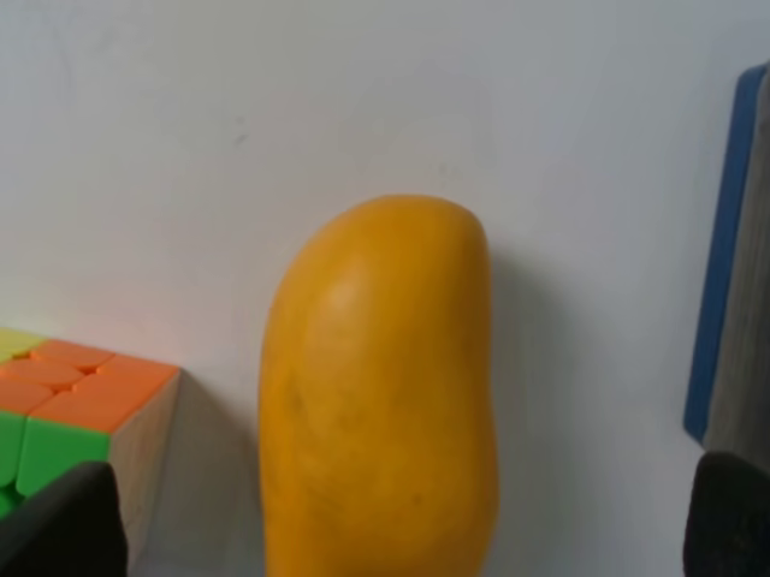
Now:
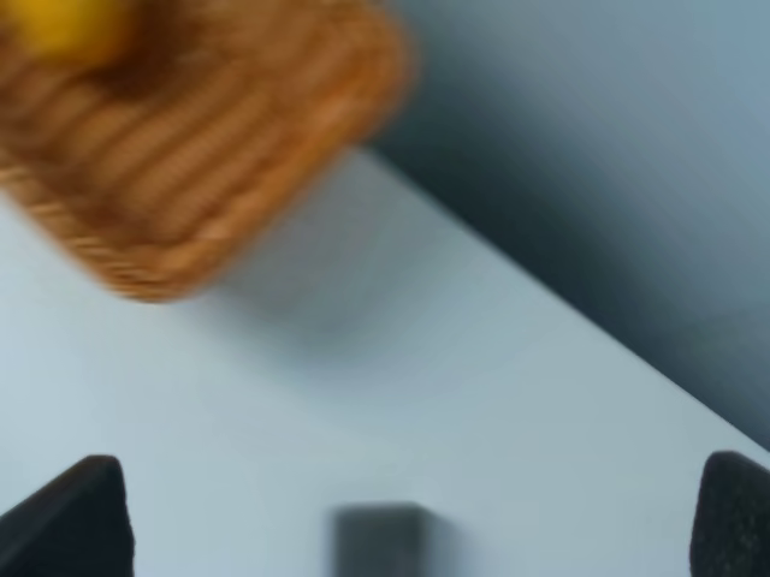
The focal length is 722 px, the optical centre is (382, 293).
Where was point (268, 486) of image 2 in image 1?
[557, 40]
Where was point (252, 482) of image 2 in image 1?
[525, 27]
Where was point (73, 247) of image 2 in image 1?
out of view
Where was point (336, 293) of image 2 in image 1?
out of view
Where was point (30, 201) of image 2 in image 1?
out of view
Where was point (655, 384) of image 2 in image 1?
out of view
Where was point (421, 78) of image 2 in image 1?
out of view
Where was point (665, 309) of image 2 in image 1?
out of view
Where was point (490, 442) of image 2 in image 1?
out of view
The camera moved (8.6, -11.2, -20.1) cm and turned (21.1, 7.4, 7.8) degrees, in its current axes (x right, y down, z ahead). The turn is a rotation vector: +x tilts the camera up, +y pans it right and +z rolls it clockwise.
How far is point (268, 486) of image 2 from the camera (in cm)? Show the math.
Same point in image 1: (557, 40)
Lens distortion: small
With the camera's turn undone = (557, 40) rotated by (-21.1, -7.4, -7.8) degrees = (437, 304)
Disparity in y = 304 - 486 = -182 px
Pixels from centre = 304 - 293 = 11 px
Depth = (focal length * move down - pixels from centre * move ahead) / disparity = (722 * (-11.2) - 11 * (-20.1)) / (-182) = (-8086.4 - (-221.1)) / (-182) = -7865.3 / (-182) = 43.2 cm
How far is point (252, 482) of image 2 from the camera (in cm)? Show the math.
Same point in image 1: (525, 27)
Lens distortion: small
With the camera's turn undone = (525, 27) rotated by (-21.1, -7.4, -7.8) degrees = (406, 296)
Disparity in y = 296 - 482 = -186 px
Pixels from centre = 296 - 293 = 3 px
Depth = (focal length * move down - pixels from centre * move ahead) / disparity = (722 * (-11.2) - 3 * (-20.1)) / (-186) = (-8086.4 - (-60.3)) / (-186) = -8026.1 / (-186) = 43.2 cm
